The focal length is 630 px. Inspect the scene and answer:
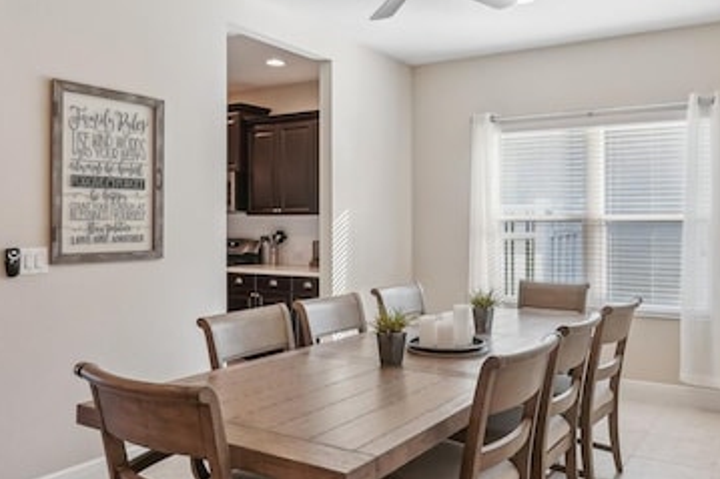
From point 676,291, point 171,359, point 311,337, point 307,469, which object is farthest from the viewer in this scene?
point 676,291

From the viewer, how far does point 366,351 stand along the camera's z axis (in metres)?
2.60

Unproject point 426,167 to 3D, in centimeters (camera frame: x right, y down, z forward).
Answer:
(59, -63, 545)

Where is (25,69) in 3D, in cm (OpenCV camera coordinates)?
(-145, -75, 298)

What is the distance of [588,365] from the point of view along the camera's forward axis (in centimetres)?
269

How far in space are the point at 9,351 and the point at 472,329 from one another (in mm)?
2018

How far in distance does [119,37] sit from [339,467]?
2692mm

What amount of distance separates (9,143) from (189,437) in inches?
79.4

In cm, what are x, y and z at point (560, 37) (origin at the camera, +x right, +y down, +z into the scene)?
(150, -151, 453)

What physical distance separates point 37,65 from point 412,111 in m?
3.15

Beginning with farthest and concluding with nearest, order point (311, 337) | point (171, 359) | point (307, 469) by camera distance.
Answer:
point (171, 359) → point (311, 337) → point (307, 469)

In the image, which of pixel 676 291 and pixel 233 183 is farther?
pixel 233 183

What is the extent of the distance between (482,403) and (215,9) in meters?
2.99

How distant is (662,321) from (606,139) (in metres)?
1.41

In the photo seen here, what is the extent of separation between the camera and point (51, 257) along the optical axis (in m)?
3.08

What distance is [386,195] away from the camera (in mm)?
5181

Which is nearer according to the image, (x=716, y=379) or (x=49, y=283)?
(x=49, y=283)

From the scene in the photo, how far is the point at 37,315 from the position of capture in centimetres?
304

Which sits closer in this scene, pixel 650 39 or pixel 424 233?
pixel 650 39

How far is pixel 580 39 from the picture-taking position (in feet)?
14.9

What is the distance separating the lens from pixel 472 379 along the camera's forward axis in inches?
84.7

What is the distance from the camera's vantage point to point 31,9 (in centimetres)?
300

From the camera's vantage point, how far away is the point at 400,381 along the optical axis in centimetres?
215
